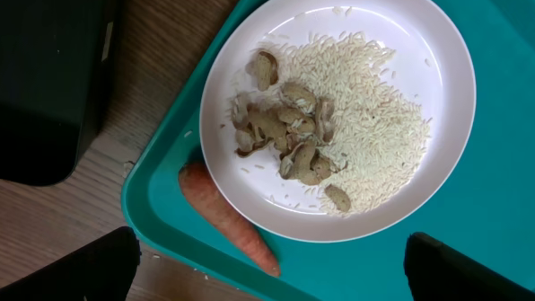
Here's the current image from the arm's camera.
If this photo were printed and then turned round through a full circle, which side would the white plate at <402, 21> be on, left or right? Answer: right
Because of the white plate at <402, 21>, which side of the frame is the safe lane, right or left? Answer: left
